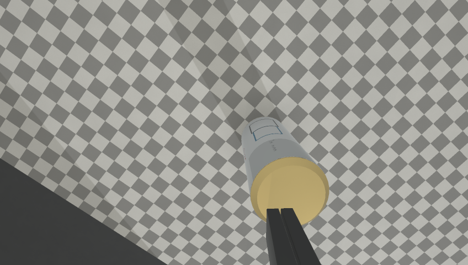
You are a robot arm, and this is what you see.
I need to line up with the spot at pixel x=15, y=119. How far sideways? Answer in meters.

0.264 m to the left

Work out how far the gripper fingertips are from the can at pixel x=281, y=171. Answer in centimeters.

4.1 cm

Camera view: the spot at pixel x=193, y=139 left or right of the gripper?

left

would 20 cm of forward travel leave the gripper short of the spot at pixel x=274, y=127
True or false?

false

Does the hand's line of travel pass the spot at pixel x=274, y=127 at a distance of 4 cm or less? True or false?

true

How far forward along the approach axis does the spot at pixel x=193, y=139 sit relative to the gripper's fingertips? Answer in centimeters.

17.3 cm

